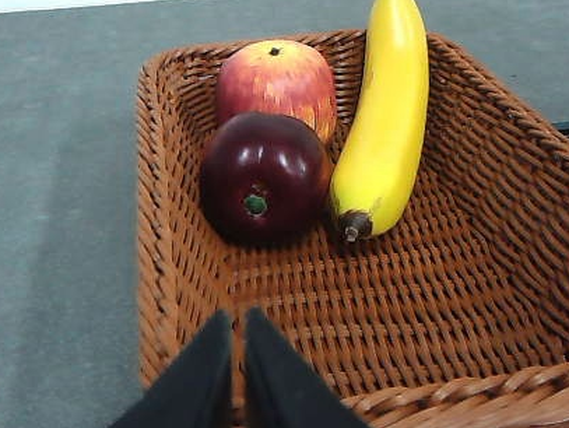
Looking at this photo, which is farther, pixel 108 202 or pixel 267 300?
pixel 108 202

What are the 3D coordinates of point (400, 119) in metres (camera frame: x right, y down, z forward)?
(0.060, -0.049, 0.334)

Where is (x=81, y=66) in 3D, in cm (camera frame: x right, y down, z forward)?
(-17.6, -12.8, 53.5)

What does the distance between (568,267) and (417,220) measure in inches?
3.21

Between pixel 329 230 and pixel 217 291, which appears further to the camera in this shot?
pixel 329 230

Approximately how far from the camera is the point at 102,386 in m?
0.261

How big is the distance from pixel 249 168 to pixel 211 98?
12.8 cm

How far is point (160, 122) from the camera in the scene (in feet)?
1.028

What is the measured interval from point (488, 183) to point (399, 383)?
124 mm

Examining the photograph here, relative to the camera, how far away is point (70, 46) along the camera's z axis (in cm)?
57.4

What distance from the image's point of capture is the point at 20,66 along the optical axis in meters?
0.537

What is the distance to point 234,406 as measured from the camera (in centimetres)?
18.1

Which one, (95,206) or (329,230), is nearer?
(329,230)

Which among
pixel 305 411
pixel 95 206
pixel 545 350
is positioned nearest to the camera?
pixel 305 411

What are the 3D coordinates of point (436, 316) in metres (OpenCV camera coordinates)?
(0.065, 0.044, 0.281)

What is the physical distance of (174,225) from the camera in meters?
0.255

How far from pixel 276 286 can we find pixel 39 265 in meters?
0.125

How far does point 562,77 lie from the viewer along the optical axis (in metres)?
0.503

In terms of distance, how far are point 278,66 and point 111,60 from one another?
10.11 inches

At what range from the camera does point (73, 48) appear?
57.0 centimetres

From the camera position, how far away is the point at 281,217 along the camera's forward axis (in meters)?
0.295

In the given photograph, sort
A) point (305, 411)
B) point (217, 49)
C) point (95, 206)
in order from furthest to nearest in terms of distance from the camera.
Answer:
point (217, 49)
point (95, 206)
point (305, 411)

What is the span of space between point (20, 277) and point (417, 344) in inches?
7.61
